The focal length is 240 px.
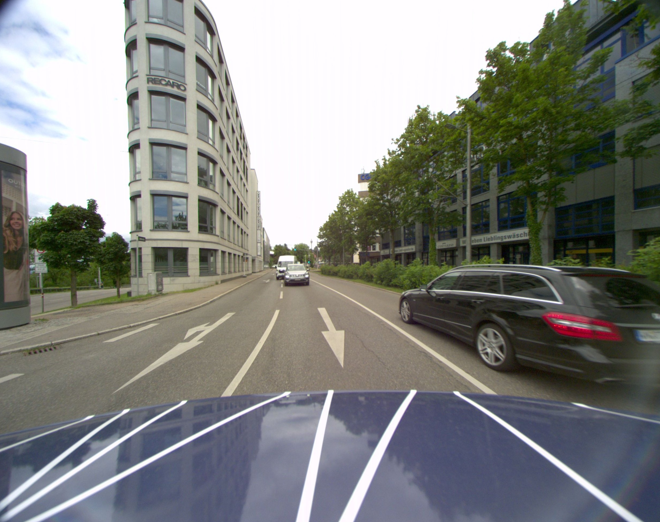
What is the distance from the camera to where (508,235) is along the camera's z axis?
18.0m

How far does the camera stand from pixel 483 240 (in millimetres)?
20215

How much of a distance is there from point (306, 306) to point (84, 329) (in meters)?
6.61

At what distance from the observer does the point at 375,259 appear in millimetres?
53028

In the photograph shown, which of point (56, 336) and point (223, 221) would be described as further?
point (223, 221)

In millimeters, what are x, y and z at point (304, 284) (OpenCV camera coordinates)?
(-1853, 1705, 17856)

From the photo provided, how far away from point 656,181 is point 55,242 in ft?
99.3

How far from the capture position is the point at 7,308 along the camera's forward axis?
6.37 m

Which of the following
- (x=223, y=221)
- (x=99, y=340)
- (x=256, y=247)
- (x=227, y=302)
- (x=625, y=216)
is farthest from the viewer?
(x=256, y=247)

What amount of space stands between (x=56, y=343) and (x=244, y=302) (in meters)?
5.93

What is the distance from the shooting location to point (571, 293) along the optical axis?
265 cm

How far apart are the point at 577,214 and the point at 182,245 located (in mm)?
25305

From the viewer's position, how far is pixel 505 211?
19543 millimetres

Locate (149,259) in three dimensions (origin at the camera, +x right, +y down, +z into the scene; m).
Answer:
(-11.99, -0.07, 16.32)

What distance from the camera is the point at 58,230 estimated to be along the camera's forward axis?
1363cm

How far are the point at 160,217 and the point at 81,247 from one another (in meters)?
11.4

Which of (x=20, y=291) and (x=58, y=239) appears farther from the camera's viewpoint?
(x=58, y=239)

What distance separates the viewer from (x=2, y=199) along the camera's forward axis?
640 centimetres

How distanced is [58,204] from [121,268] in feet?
39.8

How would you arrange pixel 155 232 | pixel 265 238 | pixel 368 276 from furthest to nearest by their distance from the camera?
pixel 265 238
pixel 368 276
pixel 155 232

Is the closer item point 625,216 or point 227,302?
point 227,302

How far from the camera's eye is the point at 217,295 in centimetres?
1300

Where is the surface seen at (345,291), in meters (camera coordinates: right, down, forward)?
(0.97, 1.86, 14.87)
